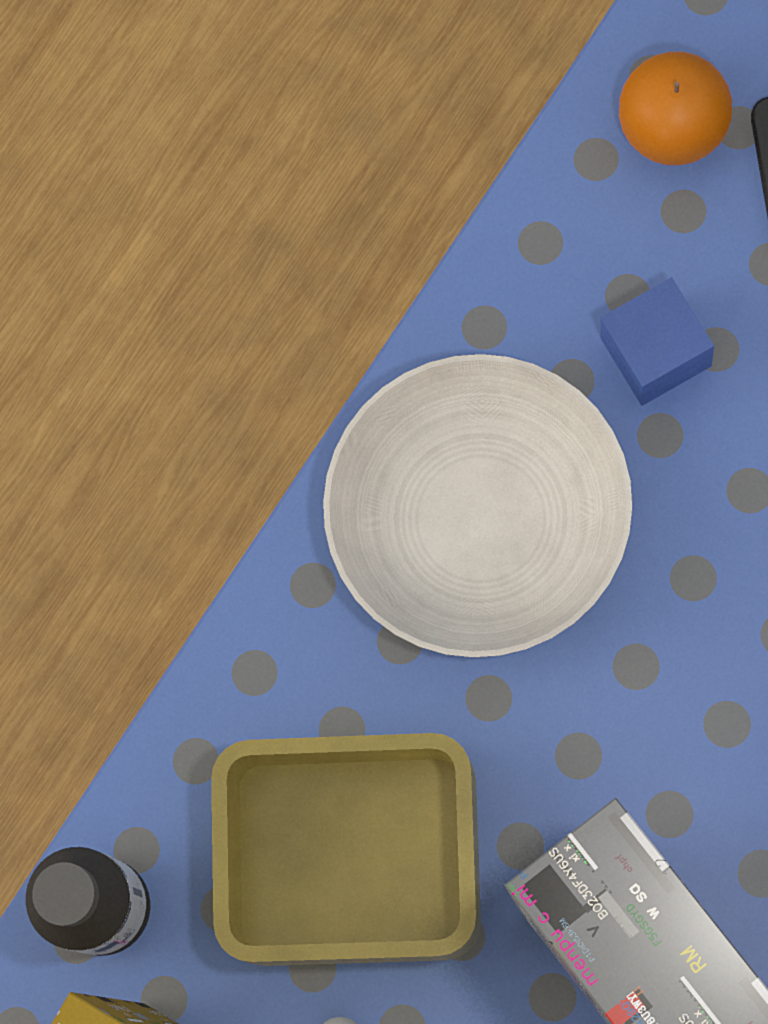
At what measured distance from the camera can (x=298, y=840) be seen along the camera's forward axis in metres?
1.44

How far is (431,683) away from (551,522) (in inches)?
4.12

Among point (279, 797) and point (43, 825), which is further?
point (43, 825)

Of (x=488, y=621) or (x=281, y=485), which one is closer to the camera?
(x=488, y=621)

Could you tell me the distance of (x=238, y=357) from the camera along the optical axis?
2.41 meters

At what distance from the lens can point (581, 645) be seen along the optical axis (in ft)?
4.75

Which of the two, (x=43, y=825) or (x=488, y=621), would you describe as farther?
(x=43, y=825)

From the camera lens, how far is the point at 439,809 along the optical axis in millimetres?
1435

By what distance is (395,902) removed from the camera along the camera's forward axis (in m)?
1.43

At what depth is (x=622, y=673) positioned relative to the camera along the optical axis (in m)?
1.44

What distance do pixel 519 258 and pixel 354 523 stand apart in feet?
0.56

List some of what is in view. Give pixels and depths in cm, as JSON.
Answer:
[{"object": "bowl", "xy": [477, 505], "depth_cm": 146.4}, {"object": "cube", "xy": [656, 341], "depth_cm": 143.4}]

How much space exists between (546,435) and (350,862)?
0.799ft

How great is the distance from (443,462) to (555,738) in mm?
156

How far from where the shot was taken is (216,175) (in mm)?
2445

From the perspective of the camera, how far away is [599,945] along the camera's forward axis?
47.80 inches

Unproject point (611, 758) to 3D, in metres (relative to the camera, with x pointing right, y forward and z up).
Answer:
(0.117, 1.436, -0.127)

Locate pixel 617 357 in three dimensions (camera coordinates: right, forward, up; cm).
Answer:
(12.2, 145.8, 8.1)
